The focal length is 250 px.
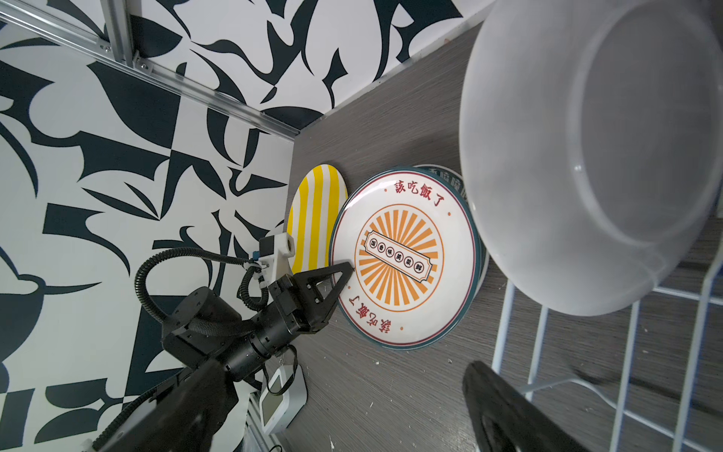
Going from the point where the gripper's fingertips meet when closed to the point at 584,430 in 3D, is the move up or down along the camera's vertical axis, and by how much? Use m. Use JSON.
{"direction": "down", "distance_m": 0.100}

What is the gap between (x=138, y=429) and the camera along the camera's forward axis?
2.29 inches

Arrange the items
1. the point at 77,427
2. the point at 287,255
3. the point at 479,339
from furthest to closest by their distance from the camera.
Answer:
the point at 77,427
the point at 287,255
the point at 479,339

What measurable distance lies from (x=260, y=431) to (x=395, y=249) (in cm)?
25.2

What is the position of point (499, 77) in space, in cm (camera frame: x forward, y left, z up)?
(11.4, -6.8, 6.4)

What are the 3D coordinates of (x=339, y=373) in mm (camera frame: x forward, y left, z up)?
(451, 16, -241)

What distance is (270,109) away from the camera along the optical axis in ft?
2.32

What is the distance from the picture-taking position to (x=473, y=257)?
9.64 inches

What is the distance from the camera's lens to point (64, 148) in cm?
51.2

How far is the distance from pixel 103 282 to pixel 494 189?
74.6 centimetres

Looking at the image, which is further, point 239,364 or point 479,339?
point 239,364

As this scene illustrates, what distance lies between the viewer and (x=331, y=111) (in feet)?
2.17

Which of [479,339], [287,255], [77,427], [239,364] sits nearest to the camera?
[479,339]

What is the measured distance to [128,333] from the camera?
1.880ft

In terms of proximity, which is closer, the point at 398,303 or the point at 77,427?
the point at 398,303

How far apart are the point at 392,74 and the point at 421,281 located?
0.39 metres

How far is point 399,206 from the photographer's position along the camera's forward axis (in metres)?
0.31

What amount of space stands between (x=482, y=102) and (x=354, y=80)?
19.58 inches

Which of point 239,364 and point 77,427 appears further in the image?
point 77,427

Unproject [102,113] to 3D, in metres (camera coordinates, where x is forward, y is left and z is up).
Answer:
(0.547, 0.531, 0.232)

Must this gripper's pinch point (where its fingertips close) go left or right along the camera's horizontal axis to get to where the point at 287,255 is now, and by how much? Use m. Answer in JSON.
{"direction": "left", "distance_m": 0.096}

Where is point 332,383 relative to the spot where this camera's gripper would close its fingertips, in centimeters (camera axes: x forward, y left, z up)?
(36.7, 3.3, -21.2)

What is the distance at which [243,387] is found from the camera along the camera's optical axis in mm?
687

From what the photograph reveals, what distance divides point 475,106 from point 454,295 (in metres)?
0.19

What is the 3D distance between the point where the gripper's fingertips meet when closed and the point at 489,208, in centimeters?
9.3

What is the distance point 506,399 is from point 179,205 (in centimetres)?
73.6

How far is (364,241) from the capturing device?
34.9cm
